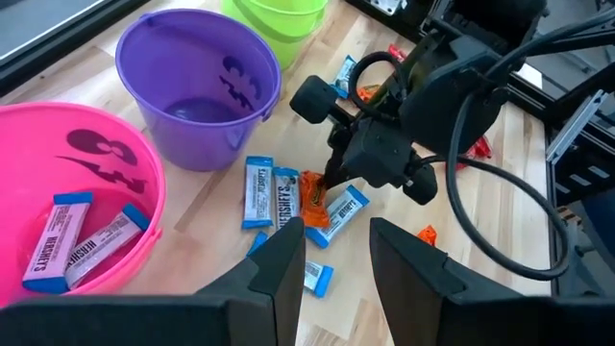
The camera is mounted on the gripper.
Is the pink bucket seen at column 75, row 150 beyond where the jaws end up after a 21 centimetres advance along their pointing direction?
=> No.
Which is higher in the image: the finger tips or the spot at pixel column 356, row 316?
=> The finger tips.
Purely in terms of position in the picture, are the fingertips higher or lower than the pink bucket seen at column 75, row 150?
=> Lower.
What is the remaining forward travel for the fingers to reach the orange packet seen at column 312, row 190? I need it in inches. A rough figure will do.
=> Approx. 10 inches.
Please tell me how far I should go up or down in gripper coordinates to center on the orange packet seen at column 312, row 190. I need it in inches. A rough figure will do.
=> 4 inches down.
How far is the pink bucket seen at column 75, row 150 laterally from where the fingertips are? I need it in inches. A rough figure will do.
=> 8 inches left.
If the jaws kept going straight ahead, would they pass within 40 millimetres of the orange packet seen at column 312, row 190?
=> No.
